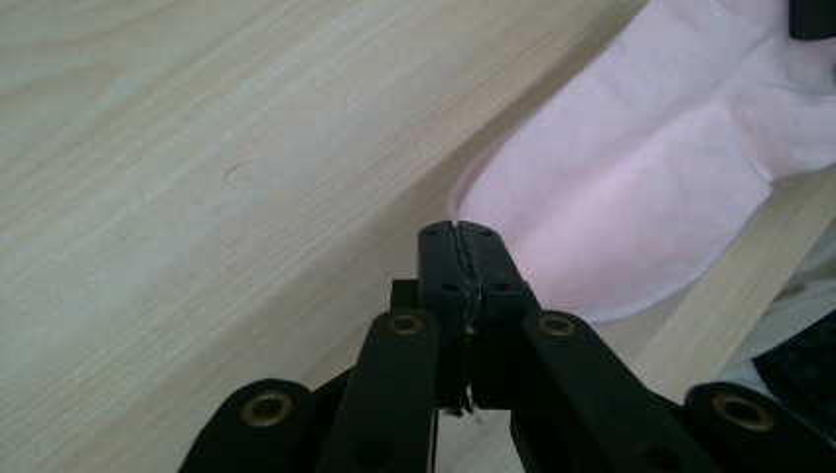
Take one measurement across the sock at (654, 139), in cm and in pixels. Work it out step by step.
True span ~ 8.5 cm
Endpoints: (586, 69), (741, 229)
Span in pixels = sqrt((741 - 586)**2 + (229 - 69)**2) = 223 px
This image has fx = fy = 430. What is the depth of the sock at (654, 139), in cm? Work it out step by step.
Distance from the camera = focal length * true span / span in pixels = 430 * 8.5 / 223 = 16.4 cm
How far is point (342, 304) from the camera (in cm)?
15.0
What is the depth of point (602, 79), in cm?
16.1
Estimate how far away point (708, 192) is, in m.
0.163
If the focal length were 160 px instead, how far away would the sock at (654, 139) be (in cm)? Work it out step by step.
Distance from the camera = focal length * true span / span in pixels = 160 * 8.5 / 223 = 6.1 cm
